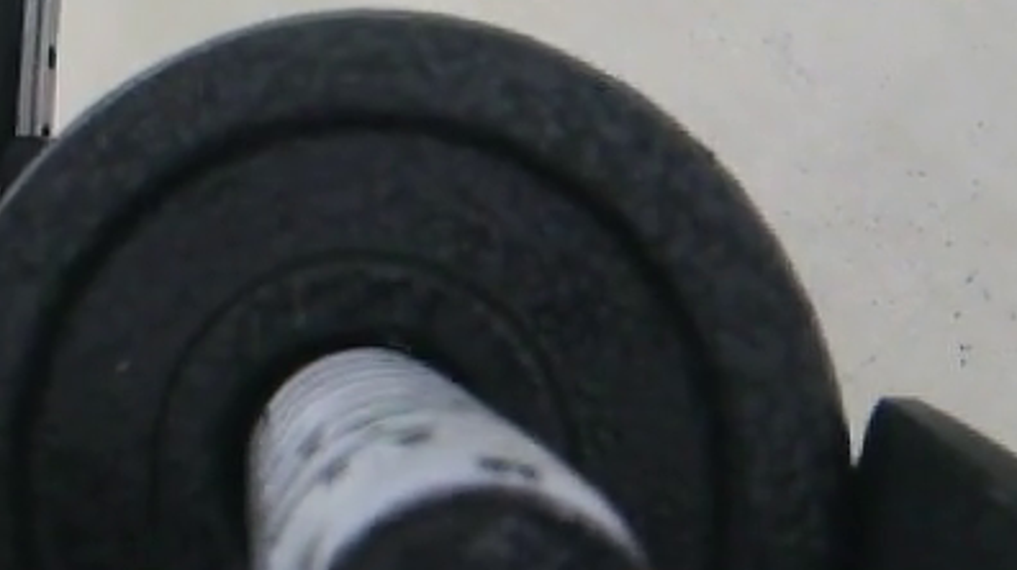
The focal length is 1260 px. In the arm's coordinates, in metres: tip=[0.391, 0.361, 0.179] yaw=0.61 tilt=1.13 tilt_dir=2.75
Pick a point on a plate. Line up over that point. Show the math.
Plate: at (124, 350)
Spot straight below the gripper: (320, 484)
Gap right in the picture ≈ -0.001 m
Gap up in the picture ≈ 0.008 m
Picture right, in the arm's axes = (cos(yaw), sin(yaw)) = (cos(0.61), sin(0.61)) = (0.820, 0.573)
Picture up, in the arm's axes = (-sin(yaw), cos(yaw)) = (-0.573, 0.820)
Move = gap right × picture right + gap up × picture up = -0.001 × (0.820, 0.573) + 0.008 × (-0.573, 0.820) = (-0.005, 0.006) m
Target = tip + move = (0.391, 0.361) + (-0.005, 0.006) = (0.386, 0.367) m
Distance to move = √((-0.005)² + 0.006²) = 0.008 m
Lined up before the move (within 0.02 m)? 0.008 < 0.02, so yes
